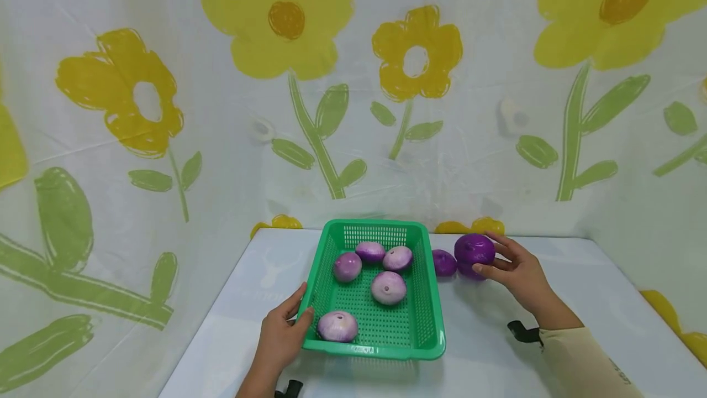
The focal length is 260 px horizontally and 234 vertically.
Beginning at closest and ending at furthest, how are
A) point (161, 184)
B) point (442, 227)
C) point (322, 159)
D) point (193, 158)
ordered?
point (161, 184) < point (193, 158) < point (322, 159) < point (442, 227)

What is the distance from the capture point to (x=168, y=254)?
1.523 ft

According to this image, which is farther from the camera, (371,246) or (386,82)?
(371,246)

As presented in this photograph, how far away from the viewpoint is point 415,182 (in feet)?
2.289

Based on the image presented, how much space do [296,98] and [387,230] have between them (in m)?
0.420

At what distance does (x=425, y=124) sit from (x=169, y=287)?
63.9 centimetres

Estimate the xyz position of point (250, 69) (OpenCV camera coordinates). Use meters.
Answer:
(-0.227, -0.309, 0.559)

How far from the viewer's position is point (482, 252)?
0.512m

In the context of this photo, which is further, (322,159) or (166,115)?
(322,159)

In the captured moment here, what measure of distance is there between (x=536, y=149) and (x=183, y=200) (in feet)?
2.573

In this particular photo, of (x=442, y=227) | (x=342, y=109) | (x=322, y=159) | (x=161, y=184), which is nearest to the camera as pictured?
(x=161, y=184)

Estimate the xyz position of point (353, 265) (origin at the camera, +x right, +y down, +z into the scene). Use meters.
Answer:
(-0.005, 0.180, 0.623)

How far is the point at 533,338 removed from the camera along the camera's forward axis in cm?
47.1

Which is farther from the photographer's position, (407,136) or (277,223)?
(277,223)

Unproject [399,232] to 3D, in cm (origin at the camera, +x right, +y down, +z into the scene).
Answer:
(11.7, 9.9, 68.2)

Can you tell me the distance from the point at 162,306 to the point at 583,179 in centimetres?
98.3

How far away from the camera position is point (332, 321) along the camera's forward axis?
508 millimetres

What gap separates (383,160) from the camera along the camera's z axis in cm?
66.9

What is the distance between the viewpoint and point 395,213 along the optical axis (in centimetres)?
75.9

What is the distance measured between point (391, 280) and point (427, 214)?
27.4 cm

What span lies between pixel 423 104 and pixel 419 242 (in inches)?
14.20

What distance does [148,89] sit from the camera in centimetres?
39.0

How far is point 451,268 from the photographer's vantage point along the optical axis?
632mm
